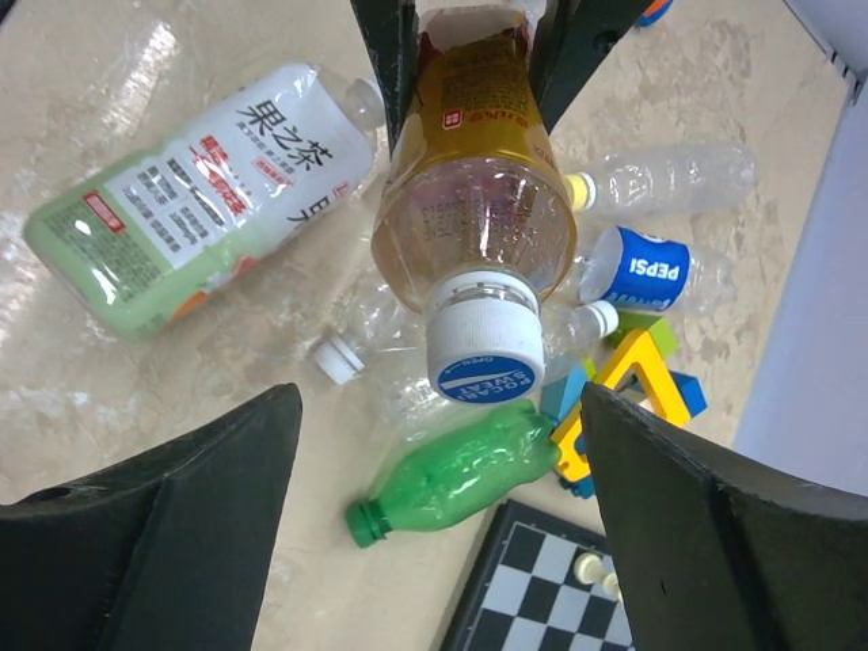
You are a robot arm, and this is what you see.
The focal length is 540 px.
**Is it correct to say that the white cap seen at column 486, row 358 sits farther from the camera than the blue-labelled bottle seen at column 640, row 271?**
no

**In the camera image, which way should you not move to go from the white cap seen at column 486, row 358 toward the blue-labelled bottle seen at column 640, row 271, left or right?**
left

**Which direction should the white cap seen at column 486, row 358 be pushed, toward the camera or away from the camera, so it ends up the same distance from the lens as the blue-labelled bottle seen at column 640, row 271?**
away from the camera

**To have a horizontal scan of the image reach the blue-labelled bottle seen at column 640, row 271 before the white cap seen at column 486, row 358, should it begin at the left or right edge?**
right

